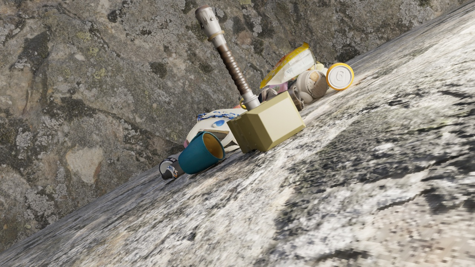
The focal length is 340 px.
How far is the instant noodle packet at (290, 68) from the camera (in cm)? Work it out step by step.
Endpoints: (259, 87), (312, 51)
Actual span: about 23.2 cm
Span in the image = sqrt((312 - 259)^2 + (87 - 51)^2) = 64 px
Depth = focal length * actual span / span in the image = 340 * 23.2 / 64 = 123.2 cm
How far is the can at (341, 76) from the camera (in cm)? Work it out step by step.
Endpoints: (325, 76), (354, 76)
Actual span: about 8.7 cm
Span in the image = 354 - 325 = 29 px
Depth = focal length * actual span / span in the image = 340 * 8.7 / 29 = 102.0 cm
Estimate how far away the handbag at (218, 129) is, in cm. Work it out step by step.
Endpoints: (184, 146), (239, 146)
Actual span: about 16.1 cm
Span in the image = 239 - 184 = 55 px
Depth = focal length * actual span / span in the image = 340 * 16.1 / 55 = 99.5 cm
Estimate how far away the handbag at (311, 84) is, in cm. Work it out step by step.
Endpoints: (299, 95), (324, 74)
Actual span: about 12.7 cm
Span in the image = sqrt((324 - 299)^2 + (95 - 74)^2) = 33 px
Depth = focal length * actual span / span in the image = 340 * 12.7 / 33 = 130.8 cm
